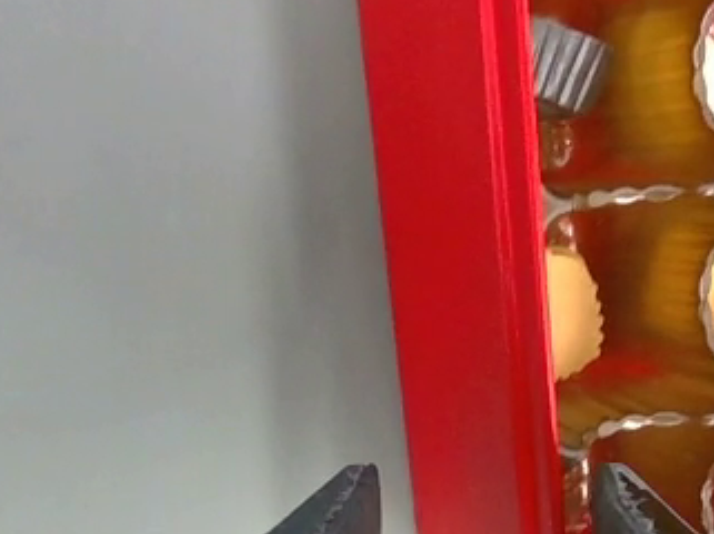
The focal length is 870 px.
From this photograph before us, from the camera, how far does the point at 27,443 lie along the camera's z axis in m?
0.166

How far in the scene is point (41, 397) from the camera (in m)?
0.166

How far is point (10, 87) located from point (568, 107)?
0.100 meters

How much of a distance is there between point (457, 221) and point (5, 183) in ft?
0.260

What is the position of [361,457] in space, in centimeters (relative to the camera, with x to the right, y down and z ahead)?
(0.1, 4.1, 18.7)

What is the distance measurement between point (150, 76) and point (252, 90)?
18 mm

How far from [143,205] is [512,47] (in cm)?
7.8

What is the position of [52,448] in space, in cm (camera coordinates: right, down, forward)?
(-5.6, 3.4, 16.7)

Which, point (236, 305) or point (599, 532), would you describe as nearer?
point (599, 532)

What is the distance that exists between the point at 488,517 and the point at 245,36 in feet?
0.328

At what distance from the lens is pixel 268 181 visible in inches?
6.95

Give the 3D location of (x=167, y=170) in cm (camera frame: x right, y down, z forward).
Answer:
(-3.4, -1.7, 17.1)

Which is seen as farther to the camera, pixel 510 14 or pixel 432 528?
pixel 432 528

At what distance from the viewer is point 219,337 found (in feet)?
0.575

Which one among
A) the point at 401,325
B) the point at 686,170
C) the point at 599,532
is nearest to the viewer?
the point at 599,532

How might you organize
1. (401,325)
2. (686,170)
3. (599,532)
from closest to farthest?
(599,532), (686,170), (401,325)

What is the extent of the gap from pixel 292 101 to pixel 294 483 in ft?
0.254

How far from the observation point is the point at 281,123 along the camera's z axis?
0.177 meters

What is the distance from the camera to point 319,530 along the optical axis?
10.9 cm

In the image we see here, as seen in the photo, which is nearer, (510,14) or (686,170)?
(510,14)

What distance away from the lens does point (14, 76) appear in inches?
6.37

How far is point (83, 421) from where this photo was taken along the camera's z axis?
0.552 feet

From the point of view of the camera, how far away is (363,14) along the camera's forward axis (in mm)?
175
